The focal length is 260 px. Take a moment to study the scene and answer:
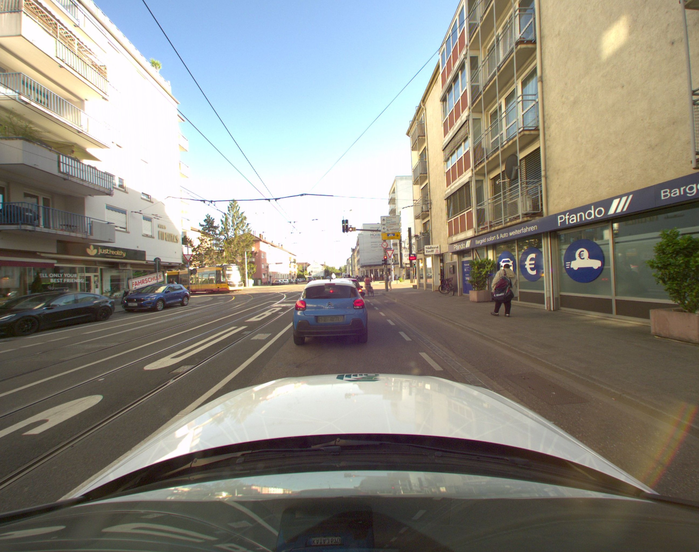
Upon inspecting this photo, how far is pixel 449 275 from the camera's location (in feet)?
53.4

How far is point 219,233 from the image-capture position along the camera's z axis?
2393 inches

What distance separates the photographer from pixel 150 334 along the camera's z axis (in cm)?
788

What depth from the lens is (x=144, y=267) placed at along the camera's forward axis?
71.2ft

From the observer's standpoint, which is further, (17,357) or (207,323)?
(207,323)

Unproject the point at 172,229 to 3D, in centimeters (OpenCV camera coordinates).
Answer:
(-1604, -389, 2309)

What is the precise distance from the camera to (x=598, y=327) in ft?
19.0

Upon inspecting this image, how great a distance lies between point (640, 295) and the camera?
5896 mm

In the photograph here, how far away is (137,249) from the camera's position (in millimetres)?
19037

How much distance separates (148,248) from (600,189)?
2590 cm

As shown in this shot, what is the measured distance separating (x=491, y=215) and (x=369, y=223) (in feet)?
209

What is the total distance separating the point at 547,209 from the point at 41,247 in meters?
22.1

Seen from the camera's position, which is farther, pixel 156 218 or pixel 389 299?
pixel 156 218

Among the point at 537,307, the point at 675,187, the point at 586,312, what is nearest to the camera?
the point at 675,187

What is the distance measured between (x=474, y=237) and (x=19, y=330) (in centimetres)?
1754

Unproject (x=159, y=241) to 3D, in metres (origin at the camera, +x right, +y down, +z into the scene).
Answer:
(-15.91, -2.64, 21.38)

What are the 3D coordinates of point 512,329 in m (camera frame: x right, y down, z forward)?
(3.74, 1.29, 6.19)

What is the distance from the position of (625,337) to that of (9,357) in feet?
42.0

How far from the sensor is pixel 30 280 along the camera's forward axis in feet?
42.5

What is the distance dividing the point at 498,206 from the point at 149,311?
61.4 feet

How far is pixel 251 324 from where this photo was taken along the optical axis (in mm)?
8733

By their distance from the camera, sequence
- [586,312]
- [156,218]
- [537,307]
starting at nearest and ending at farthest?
[586,312] < [537,307] < [156,218]

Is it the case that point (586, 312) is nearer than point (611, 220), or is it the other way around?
point (611, 220)
